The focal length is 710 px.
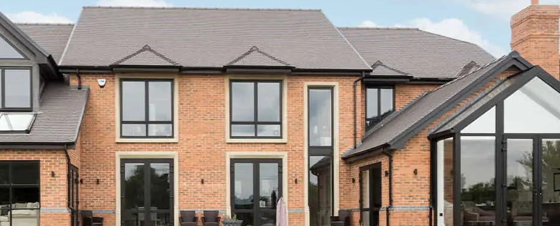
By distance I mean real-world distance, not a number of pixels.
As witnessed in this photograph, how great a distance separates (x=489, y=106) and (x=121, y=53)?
33.7 ft

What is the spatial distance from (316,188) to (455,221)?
4.98 meters

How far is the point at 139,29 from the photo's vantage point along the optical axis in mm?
22509

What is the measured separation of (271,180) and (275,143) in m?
1.08

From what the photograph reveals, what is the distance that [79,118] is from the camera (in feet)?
59.2

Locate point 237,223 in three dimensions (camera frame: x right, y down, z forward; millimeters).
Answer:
(-1150, 2978, 18940)

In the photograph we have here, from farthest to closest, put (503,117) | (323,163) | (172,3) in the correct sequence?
(172,3), (323,163), (503,117)

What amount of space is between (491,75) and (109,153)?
10.4 meters

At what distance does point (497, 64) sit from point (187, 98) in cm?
835

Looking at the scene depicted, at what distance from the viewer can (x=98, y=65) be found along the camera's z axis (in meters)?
19.9

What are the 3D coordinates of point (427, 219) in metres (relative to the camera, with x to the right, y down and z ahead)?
(3.55, 2.60, 17.63)

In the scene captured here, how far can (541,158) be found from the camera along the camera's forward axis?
17680 mm

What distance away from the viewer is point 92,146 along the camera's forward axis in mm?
19756

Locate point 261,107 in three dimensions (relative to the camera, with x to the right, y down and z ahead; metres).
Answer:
(-0.56, -0.15, 20.99)

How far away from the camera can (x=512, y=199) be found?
17.4 metres

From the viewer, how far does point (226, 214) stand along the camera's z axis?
2028 centimetres

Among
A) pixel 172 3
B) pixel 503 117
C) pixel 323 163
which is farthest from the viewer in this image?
pixel 172 3

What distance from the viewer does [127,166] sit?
65.8 feet

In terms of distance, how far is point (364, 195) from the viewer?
65.2ft

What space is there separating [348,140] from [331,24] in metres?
4.82

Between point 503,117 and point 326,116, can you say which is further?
point 326,116

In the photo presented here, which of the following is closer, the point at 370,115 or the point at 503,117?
the point at 503,117

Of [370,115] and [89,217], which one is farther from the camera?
[370,115]
